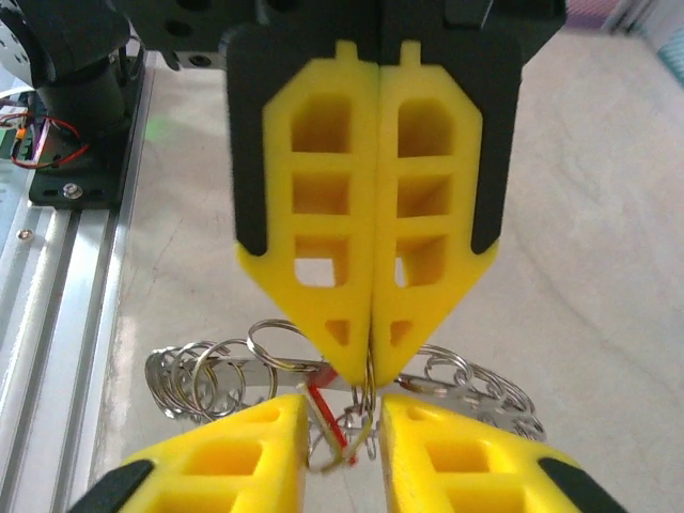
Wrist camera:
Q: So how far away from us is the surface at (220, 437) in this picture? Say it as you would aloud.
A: Seven centimetres.
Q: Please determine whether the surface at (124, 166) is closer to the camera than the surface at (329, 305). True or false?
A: False.
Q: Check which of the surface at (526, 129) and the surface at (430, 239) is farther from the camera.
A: The surface at (526, 129).
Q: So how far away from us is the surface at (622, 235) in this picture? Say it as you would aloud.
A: Forty-two centimetres.
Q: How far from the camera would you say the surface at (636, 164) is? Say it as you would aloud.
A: Forty-nine centimetres.
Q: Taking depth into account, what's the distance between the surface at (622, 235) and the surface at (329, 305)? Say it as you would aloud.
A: Forty-five centimetres.
